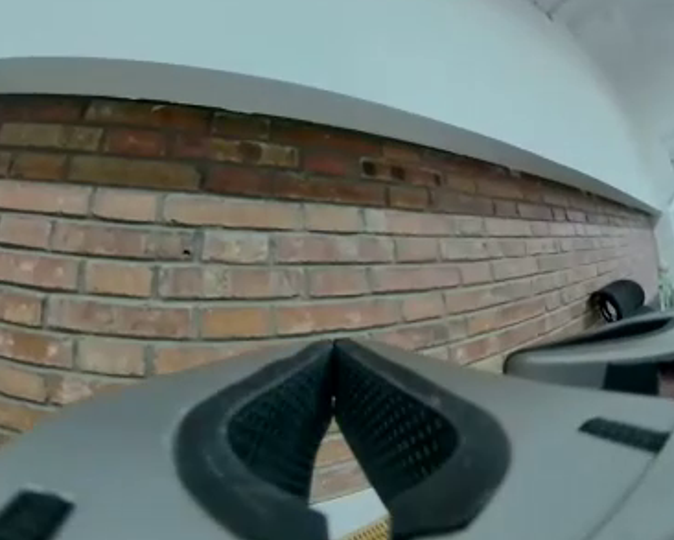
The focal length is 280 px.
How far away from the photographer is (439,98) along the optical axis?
1.488ft

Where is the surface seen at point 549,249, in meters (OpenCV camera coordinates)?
(0.690, -0.037, 0.788)

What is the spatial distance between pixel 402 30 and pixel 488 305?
2.157ft

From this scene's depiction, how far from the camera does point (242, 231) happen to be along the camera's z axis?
438 millimetres

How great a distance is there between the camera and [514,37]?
682 mm

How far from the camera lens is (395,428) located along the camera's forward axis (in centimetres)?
8.1

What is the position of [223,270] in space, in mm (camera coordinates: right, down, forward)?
(-176, 4, 420)

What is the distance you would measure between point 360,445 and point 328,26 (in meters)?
0.551

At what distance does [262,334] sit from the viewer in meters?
0.433

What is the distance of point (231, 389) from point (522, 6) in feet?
5.893

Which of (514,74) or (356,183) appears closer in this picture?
(356,183)

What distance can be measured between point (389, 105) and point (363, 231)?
0.233 meters

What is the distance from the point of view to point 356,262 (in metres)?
0.511

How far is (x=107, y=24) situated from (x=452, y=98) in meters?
0.623

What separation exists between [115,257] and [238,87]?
32.0 cm

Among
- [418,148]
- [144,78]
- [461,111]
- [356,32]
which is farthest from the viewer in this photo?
[418,148]

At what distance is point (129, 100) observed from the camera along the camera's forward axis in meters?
0.360

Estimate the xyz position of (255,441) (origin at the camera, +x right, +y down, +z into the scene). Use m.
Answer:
(-0.022, 0.048, 0.072)

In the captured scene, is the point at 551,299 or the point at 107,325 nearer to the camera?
the point at 107,325

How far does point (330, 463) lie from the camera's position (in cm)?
45.5

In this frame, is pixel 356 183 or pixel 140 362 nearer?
pixel 140 362

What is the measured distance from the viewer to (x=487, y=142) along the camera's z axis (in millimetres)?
535

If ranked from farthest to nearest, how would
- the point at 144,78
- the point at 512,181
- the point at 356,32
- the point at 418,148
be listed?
1. the point at 512,181
2. the point at 418,148
3. the point at 356,32
4. the point at 144,78
